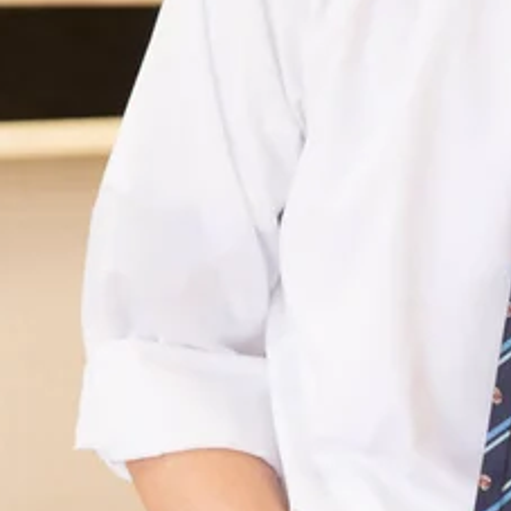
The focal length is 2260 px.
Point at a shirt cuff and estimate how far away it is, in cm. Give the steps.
Pixel: (174, 401)
Endpoints: (82, 399), (271, 408)
Size in the image = √((271 − 82)² + (408 − 399)²) = 189 px
True size ≈ 9.8 cm
Distance from the camera = focal length × true size ÷ size in the image = 2260 × 9.8 ÷ 189 = 117.2 cm
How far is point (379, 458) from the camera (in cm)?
115.0
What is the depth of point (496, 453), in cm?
114.5
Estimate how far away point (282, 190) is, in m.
1.149
